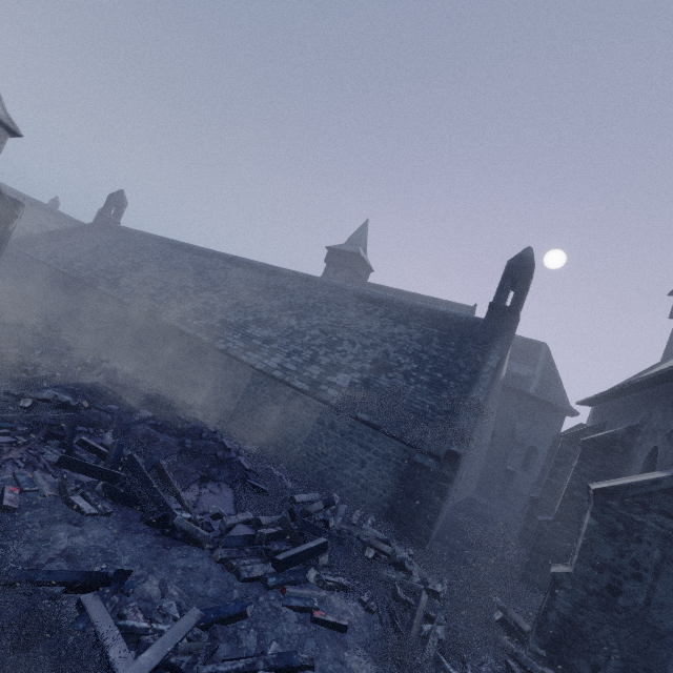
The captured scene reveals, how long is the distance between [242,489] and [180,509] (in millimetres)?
1820

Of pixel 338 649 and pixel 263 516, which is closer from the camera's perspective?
pixel 338 649

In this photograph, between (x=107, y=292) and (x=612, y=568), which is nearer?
(x=612, y=568)

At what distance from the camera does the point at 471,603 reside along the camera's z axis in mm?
8172

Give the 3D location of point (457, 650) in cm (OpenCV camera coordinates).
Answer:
(222, 574, 616)

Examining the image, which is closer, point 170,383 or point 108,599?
point 108,599

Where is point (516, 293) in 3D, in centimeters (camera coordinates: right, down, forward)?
(851, -201, 1588)

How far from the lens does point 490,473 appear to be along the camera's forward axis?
22844mm

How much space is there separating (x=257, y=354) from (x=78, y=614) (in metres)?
11.1

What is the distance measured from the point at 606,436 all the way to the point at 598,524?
15.5 feet

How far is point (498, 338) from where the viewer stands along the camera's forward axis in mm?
15297

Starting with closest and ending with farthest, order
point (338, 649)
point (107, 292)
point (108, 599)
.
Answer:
point (108, 599) → point (338, 649) → point (107, 292)

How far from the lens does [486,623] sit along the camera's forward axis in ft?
23.4

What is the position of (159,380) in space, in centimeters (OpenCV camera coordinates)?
(-912, 225, 1731)

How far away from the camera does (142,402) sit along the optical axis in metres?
11.7

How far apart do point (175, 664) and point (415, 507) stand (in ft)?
24.2

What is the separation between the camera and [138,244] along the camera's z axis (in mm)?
30594

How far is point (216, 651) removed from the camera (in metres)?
4.62

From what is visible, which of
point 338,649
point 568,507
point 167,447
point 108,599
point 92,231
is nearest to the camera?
point 108,599

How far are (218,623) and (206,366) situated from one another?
1218 centimetres

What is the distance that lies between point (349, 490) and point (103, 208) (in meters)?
42.0

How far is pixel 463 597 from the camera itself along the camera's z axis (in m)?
8.08

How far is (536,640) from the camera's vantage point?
6574mm
